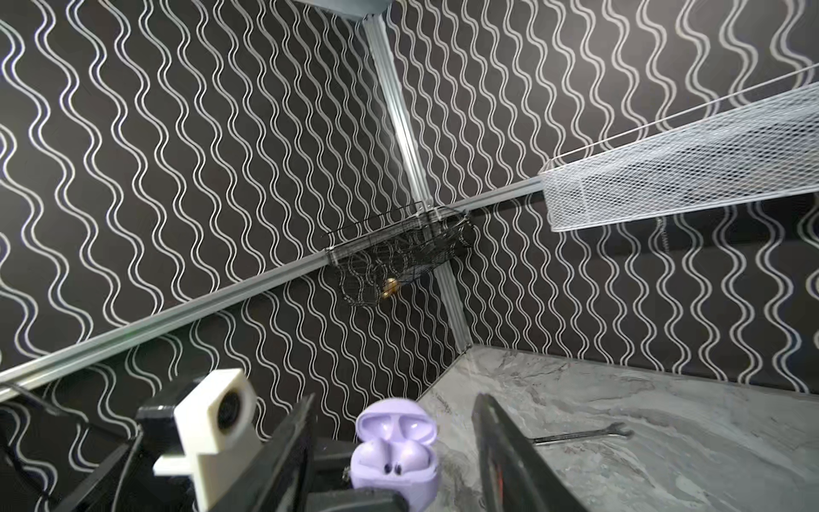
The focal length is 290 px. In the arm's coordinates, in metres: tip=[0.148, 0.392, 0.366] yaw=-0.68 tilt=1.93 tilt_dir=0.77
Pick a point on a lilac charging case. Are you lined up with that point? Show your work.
Lilac charging case: pixel (393, 469)
Going straight down, the gripper lands: below the picture
Error right in the picture ≈ -0.018 m
Error up in the picture ≈ 0.052 m
Picture right, in the arm's axes = (cos(yaw), sin(yaw)) = (cos(-0.68), sin(-0.68)) = (0.778, -0.629)
Picture up, in the arm's axes = (-sin(yaw), cos(yaw)) = (0.629, 0.778)
Move = error right × picture right + error up × picture up = -0.018 × (0.778, -0.629) + 0.052 × (0.629, 0.778) = (0.019, 0.052) m
Target = tip + move = (0.148, 0.392) + (0.019, 0.052) = (0.167, 0.444) m
Length of the move = √(0.019² + 0.052²) = 0.055 m
Lined up (within 0.02 m)? 0.055 ≥ 0.02, so no
